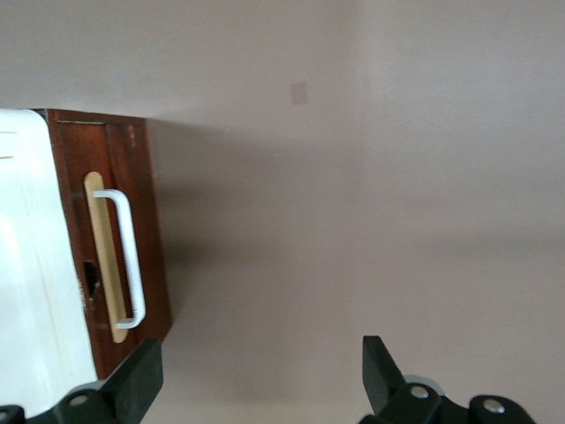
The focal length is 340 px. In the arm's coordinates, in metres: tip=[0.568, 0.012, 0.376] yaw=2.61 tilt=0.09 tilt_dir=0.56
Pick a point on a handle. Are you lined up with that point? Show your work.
Handle: pixel (129, 256)
Going straight down, the gripper lands at: (286, 190)
Gap right in the picture ~ -0.175 m
Gap up in the picture ~ -0.047 m
Picture right, in the arm's axes = (cos(yaw), sin(yaw)) = (cos(2.61), sin(2.61)) = (-0.862, 0.507)
Picture up, in the arm's axes = (-sin(yaw), cos(yaw)) = (-0.507, -0.862)
Move = gap right * picture right + gap up * picture up = -0.175 * (-0.862, 0.507) + (-0.047) * (-0.507, -0.862) = (0.175, -0.048) m
New position = tip + move = (0.568, 0.012) + (0.175, -0.048) = (0.743, -0.036) m
Distance to move = sqrt(0.175**2 + (-0.048)**2) = 0.181 m
Lined up (within 0.02 m)? 0.181 >= 0.02, so no
